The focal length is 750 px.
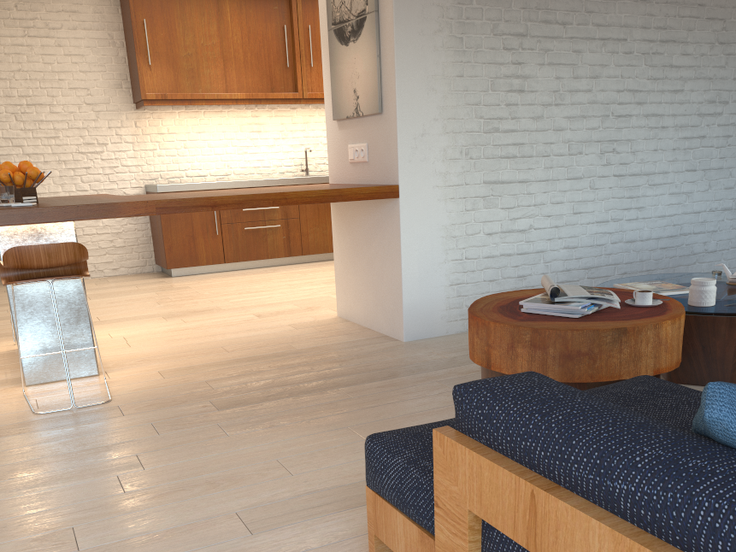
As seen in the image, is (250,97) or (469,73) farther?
(250,97)

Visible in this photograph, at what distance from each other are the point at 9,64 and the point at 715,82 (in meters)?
6.15

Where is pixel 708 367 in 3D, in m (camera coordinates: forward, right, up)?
(3.36, 1.55, -0.42)

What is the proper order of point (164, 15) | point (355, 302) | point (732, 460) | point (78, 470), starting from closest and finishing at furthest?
point (732, 460) → point (78, 470) → point (355, 302) → point (164, 15)

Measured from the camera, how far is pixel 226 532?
217 cm

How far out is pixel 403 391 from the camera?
3.51 metres

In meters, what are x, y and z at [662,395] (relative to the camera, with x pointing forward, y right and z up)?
(1.98, 0.80, -0.32)

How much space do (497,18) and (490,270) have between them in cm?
143

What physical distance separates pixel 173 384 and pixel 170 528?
5.48 ft

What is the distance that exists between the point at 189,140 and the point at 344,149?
375cm

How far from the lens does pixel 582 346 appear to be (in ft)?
8.80

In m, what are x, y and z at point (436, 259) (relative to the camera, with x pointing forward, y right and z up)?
(4.55, 0.41, 0.09)

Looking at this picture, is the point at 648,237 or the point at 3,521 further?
the point at 648,237

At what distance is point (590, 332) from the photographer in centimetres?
267

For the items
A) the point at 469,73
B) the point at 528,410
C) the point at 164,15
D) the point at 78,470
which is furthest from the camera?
the point at 164,15

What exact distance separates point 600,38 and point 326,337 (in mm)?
2507

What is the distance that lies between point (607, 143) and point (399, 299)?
176 cm

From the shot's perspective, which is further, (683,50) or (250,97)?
(250,97)

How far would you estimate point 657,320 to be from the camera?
2761 mm

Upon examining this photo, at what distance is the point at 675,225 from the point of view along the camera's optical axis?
540cm

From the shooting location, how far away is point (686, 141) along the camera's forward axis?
210 inches

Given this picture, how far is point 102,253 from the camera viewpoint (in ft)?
26.2

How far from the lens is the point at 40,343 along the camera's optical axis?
3919 mm
